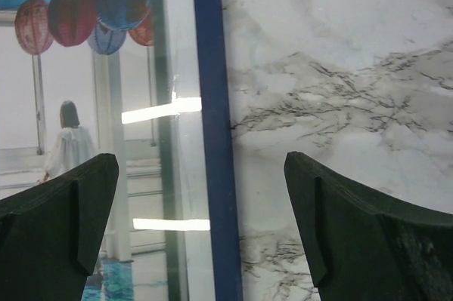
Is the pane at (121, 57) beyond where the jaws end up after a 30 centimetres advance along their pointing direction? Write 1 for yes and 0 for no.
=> 0
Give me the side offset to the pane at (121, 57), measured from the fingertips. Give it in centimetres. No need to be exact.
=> 8 left
